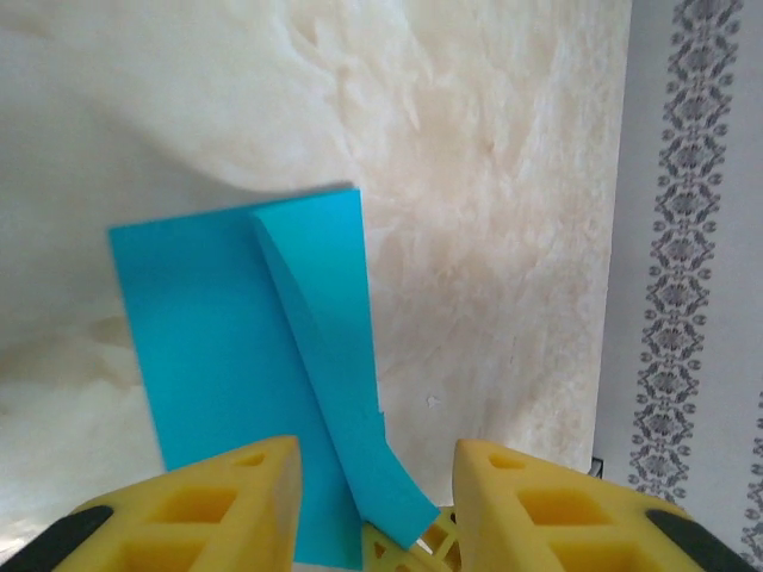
What's the distance to the paper at (247,360) from the camera position, in m? Roughly is fine.
0.15
Sideways adjustment for the paper at (247,360), in m? Roughly is fine. Use signs: + is right.
-0.04
